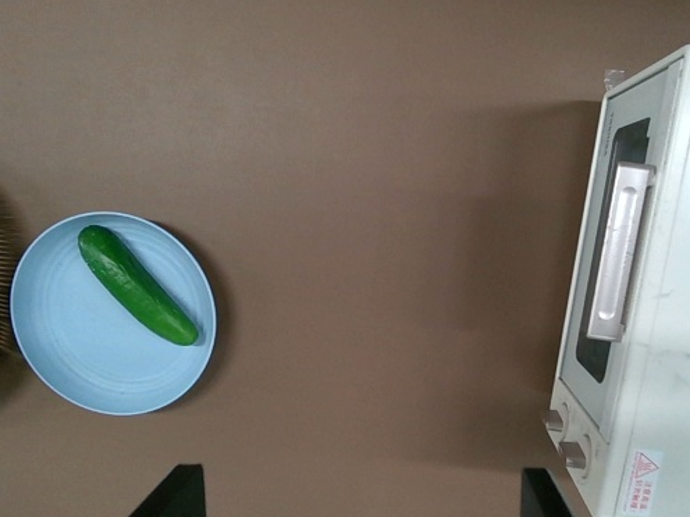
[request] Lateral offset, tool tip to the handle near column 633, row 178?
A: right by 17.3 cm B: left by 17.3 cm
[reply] A
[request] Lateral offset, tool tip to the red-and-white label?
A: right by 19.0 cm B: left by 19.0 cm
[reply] A
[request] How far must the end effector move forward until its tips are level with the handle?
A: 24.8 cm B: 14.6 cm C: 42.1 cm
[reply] A
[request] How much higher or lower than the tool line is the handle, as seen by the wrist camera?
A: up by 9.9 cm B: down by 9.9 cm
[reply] A
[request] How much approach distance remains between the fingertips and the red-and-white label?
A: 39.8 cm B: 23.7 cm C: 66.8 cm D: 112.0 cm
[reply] B
